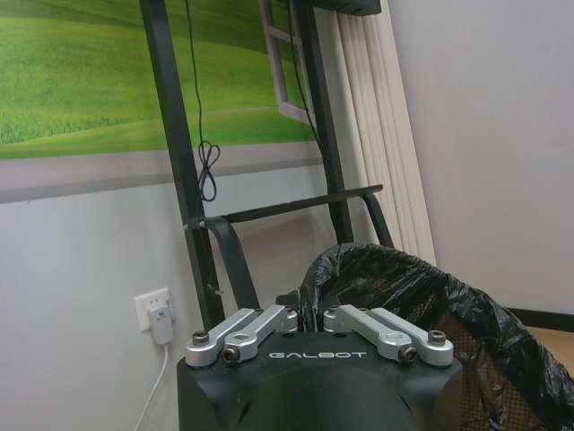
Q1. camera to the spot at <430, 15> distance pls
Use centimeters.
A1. Somewhere near 129.1 centimeters.

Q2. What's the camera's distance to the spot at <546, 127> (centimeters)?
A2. Roughly 111.6 centimeters.

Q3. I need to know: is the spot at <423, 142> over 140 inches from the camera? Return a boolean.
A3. false

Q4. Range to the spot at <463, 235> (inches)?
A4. Roughly 53.8 inches.

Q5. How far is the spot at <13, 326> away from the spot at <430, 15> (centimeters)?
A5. Estimated: 155.7 centimeters.

